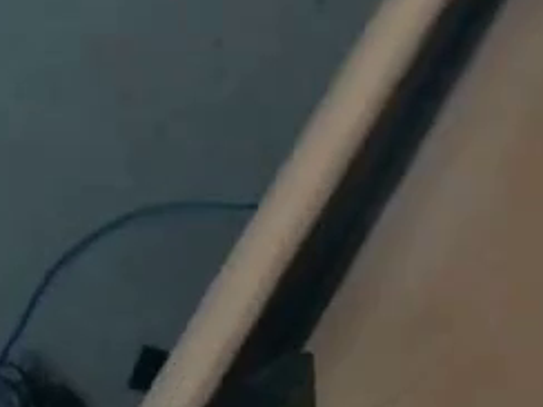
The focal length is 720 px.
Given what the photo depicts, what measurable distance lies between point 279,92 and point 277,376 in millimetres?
971

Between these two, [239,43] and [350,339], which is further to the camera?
[239,43]

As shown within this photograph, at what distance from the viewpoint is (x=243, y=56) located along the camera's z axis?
1055 millimetres

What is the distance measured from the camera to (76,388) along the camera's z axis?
1.019 meters

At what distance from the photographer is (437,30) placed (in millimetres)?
283

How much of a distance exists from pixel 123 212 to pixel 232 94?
0.725 feet

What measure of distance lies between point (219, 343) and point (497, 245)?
0.378ft

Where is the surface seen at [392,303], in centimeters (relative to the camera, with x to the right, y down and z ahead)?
(4.7, 3.9, 27.8)

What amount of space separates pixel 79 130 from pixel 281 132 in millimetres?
271

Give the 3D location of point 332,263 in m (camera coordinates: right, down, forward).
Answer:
(0.024, 0.023, 0.274)

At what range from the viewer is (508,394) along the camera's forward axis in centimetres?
27.4

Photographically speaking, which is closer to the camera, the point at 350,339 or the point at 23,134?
the point at 350,339

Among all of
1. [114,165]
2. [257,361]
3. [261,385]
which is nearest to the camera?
[261,385]

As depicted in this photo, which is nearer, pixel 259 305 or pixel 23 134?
pixel 259 305

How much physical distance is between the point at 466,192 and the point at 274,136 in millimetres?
770

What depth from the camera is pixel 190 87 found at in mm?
1052

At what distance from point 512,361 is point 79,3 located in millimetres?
927

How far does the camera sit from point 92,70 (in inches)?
41.62

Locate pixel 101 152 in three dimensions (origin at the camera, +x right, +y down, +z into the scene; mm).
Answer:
(-225, -67, 1046)

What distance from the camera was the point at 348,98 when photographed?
29.0 centimetres

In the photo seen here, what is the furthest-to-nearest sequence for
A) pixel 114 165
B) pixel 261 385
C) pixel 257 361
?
pixel 114 165, pixel 257 361, pixel 261 385

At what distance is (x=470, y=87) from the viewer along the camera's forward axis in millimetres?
287

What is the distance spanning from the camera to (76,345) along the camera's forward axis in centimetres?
102.3
